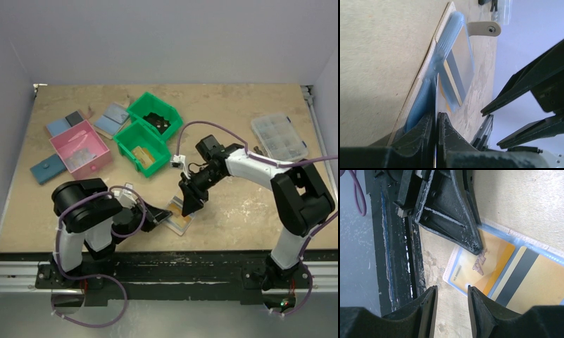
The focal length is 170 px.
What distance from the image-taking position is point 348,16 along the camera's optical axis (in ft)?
0.24

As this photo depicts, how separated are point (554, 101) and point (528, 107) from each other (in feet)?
1.82

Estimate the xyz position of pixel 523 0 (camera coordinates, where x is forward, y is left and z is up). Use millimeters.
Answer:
(659, -276, 321)

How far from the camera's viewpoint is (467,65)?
0.706 feet

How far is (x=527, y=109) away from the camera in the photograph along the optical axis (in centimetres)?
68.6

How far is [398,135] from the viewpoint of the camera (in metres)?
0.12

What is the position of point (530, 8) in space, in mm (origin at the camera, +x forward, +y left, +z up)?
(653, -298, 288)

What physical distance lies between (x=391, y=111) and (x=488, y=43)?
404 mm

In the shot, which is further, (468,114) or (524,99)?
(524,99)

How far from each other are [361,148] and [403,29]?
9.6 cm

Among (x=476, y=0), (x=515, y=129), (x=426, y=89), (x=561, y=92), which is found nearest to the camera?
(x=426, y=89)

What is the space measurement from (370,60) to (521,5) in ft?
2.35

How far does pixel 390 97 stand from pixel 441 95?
0.233ft

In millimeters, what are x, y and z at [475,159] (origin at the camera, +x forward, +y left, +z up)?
(32, -4, -14)

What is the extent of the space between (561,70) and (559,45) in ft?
0.07

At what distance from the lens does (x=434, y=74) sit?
155mm

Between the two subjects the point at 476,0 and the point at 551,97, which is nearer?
the point at 551,97

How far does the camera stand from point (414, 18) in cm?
12.4

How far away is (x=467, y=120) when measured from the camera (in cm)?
31.7

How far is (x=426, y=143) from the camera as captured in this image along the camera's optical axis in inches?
3.08

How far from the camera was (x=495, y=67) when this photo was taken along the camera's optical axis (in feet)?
2.33

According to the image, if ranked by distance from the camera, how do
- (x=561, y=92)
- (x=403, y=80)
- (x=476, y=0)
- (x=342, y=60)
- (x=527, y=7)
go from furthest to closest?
(x=527, y=7) → (x=476, y=0) → (x=561, y=92) → (x=403, y=80) → (x=342, y=60)

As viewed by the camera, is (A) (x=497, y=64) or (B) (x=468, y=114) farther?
(A) (x=497, y=64)
